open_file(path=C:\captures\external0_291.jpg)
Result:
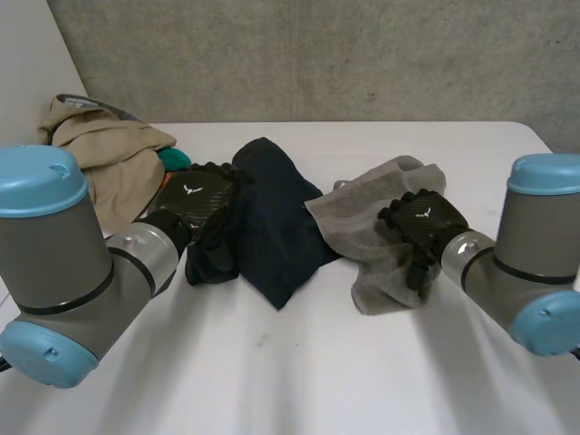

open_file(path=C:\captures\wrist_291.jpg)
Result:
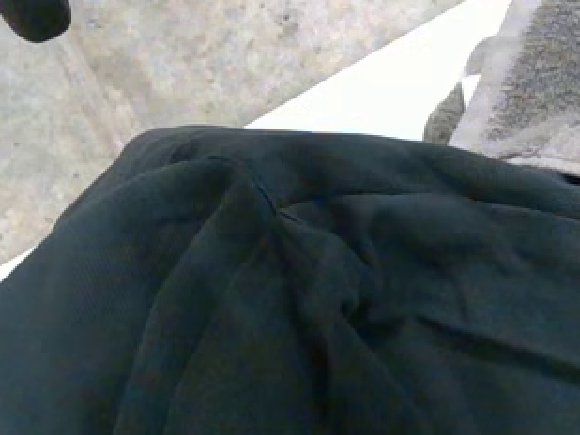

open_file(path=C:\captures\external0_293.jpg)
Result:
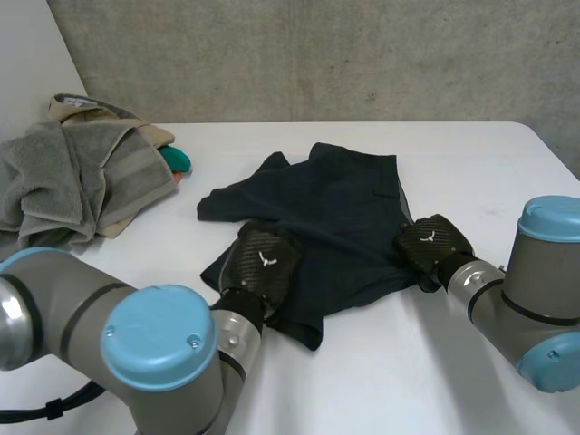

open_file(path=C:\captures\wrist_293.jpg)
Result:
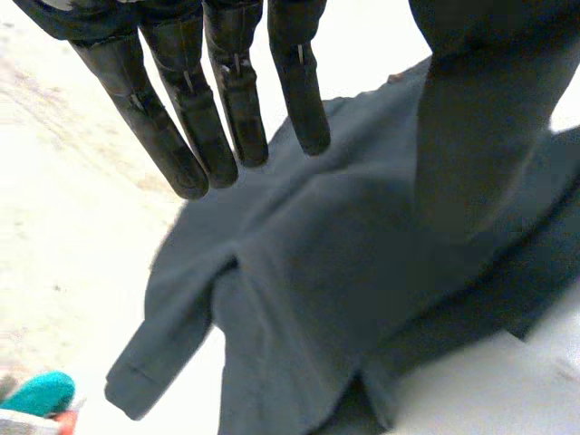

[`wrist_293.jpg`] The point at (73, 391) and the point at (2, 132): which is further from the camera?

the point at (2, 132)

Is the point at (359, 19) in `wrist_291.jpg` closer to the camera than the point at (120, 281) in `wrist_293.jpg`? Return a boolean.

false

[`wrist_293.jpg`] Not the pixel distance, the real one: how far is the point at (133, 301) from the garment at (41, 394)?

287 millimetres

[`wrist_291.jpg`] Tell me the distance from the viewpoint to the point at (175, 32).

699 millimetres

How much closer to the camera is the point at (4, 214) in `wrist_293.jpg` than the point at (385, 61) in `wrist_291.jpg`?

188 millimetres

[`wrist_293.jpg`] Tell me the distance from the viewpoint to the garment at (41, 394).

370 millimetres

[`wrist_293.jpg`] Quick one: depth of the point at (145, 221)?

677 millimetres

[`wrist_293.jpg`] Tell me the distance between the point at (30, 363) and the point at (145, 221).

301 millimetres

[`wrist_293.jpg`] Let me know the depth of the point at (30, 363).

593 millimetres

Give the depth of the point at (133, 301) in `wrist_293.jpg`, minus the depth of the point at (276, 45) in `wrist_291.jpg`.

-99 millimetres

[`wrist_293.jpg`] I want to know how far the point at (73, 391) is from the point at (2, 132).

440 millimetres

